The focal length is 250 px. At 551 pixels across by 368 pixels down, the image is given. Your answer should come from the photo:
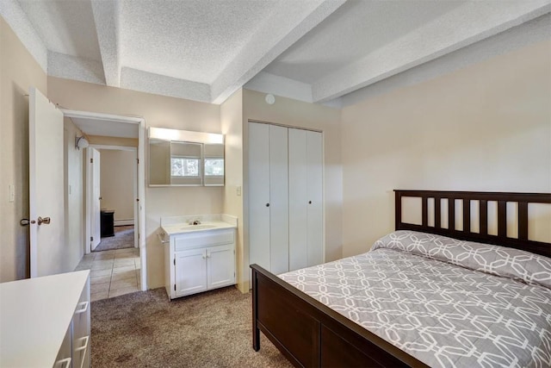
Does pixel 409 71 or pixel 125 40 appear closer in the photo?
pixel 125 40

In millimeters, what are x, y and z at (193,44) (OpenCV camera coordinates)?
(-788, -1337, 2402)

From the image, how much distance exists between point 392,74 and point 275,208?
6.43 ft

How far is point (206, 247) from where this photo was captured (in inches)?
111

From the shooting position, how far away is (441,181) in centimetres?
258

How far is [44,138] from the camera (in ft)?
6.88

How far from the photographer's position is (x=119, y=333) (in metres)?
2.11

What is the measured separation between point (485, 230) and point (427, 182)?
679 mm

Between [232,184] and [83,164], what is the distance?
310cm

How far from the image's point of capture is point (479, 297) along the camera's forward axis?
147cm

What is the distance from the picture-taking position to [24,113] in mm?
2018

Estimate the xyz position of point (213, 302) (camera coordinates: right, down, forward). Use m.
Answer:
(-0.65, 1.25, 2.66)

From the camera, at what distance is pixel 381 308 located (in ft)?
4.48

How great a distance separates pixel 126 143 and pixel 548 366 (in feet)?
18.8

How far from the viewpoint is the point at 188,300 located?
2697 mm

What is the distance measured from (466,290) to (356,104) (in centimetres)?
261

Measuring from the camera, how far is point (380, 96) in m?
3.17

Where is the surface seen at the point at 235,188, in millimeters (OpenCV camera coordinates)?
(-484, 52, 3029)

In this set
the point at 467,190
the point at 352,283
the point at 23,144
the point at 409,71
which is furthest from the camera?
the point at 409,71

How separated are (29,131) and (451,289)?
3181mm

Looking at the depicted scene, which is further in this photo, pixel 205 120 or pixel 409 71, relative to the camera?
pixel 205 120

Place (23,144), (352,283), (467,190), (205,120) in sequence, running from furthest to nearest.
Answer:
(205,120) > (467,190) > (23,144) > (352,283)

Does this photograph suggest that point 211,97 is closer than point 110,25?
No
